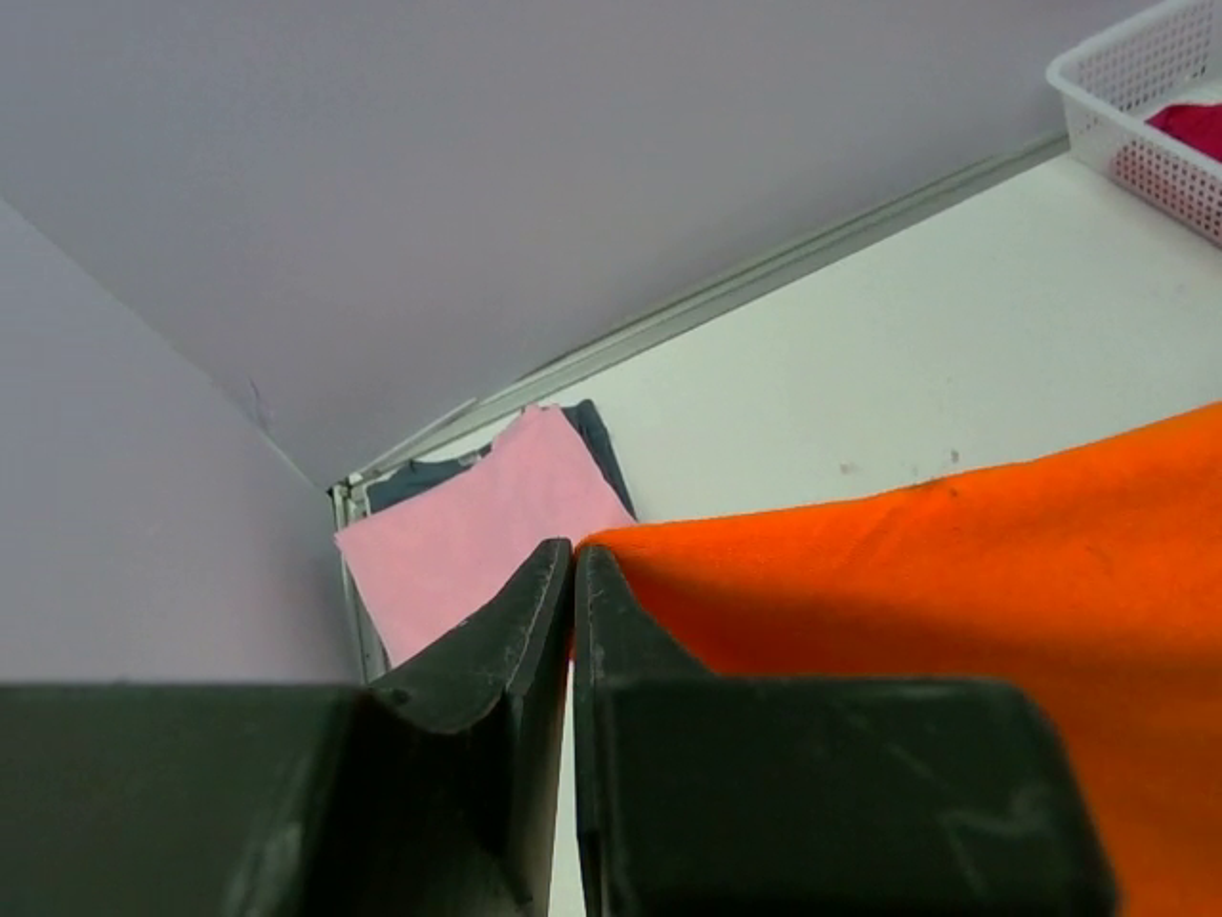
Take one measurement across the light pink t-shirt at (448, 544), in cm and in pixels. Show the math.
True size ≈ 25.5 cm
Opposite edges: (362, 597), (591, 459)
Size in pixels = sqrt((591 - 362)^2 + (597 - 459)^2) = 267 px
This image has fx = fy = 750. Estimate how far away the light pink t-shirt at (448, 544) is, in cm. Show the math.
Depth = focal length * true size / size in pixels = 750 * 25.5 / 267 = 71.6 cm
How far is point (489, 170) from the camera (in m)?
0.69
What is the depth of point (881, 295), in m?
0.81
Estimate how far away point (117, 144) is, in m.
0.57
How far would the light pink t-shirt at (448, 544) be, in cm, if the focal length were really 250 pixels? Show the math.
Depth = focal length * true size / size in pixels = 250 * 25.5 / 267 = 23.9 cm
